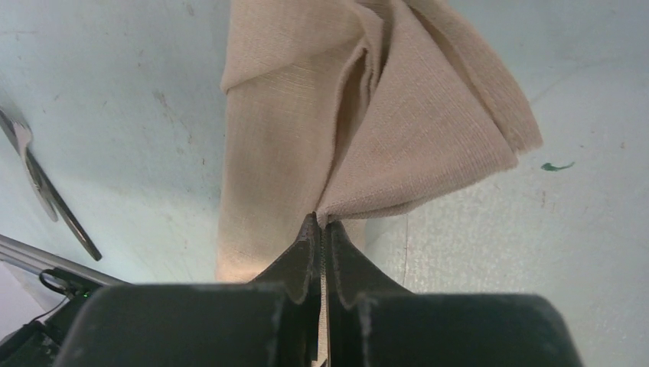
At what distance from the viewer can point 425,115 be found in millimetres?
124

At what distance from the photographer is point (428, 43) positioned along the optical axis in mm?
123

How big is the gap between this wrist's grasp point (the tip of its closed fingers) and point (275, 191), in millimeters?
74

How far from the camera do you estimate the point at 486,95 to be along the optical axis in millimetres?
124

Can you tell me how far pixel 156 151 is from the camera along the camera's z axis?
261 mm

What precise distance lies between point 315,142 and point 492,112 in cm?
9.2

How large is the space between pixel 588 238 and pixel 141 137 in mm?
300

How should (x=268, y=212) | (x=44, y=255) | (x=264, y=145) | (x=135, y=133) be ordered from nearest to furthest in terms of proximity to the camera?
(x=264, y=145) < (x=268, y=212) < (x=135, y=133) < (x=44, y=255)

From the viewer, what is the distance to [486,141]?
0.390 ft

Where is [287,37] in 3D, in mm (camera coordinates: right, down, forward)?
(-19, -69, 155)

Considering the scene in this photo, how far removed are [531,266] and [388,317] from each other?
19.1cm

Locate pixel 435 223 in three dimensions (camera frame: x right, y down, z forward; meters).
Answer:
(0.064, 0.024, 0.195)

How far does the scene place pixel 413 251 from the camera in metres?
0.213

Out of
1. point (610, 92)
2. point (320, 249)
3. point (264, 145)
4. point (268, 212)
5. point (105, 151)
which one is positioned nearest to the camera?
point (320, 249)

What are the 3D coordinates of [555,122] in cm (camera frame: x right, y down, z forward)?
(9.9, -2.6, 14.2)

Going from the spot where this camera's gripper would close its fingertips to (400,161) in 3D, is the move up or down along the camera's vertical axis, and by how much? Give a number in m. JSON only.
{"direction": "up", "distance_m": 0.025}

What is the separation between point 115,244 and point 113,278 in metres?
0.100

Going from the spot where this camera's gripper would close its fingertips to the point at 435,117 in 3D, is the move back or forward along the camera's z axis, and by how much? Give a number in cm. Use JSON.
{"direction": "back", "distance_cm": 2.7}

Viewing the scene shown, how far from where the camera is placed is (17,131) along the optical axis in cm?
33.0

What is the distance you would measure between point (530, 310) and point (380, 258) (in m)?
0.200

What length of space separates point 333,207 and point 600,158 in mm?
119

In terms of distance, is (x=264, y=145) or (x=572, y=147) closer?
(x=572, y=147)

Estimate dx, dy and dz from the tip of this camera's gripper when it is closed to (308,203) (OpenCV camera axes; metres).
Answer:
(-0.010, -0.004, 0.056)

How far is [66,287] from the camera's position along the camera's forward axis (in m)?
0.499

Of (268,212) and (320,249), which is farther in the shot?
(268,212)

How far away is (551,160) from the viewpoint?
15.1cm
